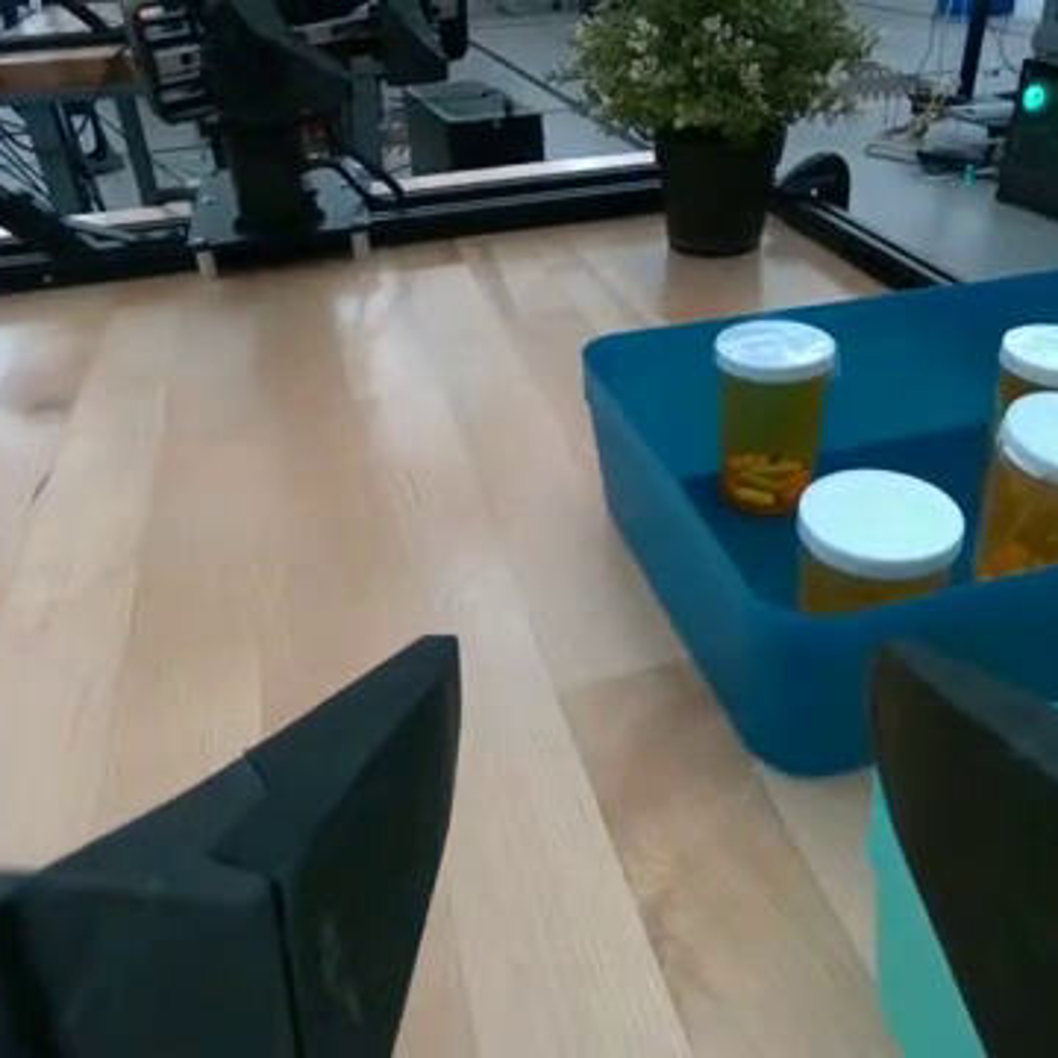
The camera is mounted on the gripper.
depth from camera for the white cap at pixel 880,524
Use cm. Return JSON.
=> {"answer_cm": 25.6}
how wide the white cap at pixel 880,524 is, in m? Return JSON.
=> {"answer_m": 0.043}
